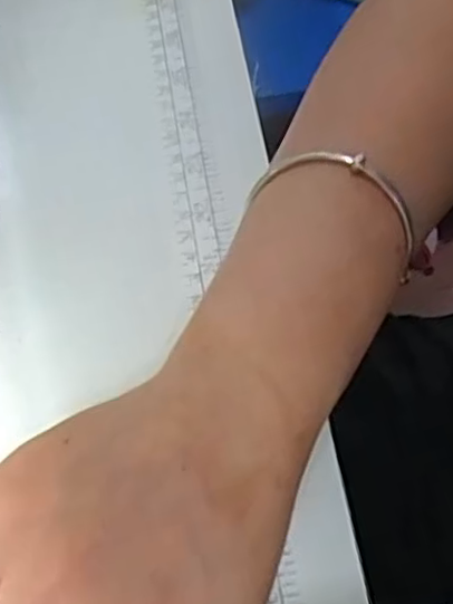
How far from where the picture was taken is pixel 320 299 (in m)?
0.244

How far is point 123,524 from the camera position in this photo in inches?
8.06

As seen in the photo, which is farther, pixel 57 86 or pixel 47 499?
pixel 57 86

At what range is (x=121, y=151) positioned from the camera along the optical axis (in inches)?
16.66

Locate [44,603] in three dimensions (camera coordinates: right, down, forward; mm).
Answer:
(-48, 78, 194)

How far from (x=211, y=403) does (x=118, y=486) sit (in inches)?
1.44

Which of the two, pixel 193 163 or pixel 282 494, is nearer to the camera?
pixel 282 494

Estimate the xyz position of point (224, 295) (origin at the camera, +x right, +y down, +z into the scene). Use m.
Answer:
(-0.001, -0.003, 0.249)

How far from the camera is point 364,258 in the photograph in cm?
25.2

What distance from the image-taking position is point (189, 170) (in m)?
0.323

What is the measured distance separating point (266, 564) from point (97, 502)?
0.053 meters

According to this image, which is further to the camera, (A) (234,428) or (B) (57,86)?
(B) (57,86)

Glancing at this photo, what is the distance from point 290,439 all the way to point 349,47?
169 millimetres

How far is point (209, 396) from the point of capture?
0.226 metres

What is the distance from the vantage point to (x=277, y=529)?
0.729 feet

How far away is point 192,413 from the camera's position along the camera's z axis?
22.4cm

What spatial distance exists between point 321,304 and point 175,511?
8.1 centimetres

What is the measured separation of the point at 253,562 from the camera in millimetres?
216

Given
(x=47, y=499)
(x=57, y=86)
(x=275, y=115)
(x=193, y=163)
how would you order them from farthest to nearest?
(x=275, y=115), (x=57, y=86), (x=193, y=163), (x=47, y=499)

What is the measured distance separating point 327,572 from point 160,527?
0.074 meters

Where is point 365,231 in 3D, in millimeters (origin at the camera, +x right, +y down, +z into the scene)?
(48, -25, 256)

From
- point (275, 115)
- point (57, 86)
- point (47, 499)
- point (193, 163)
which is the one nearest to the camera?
point (47, 499)
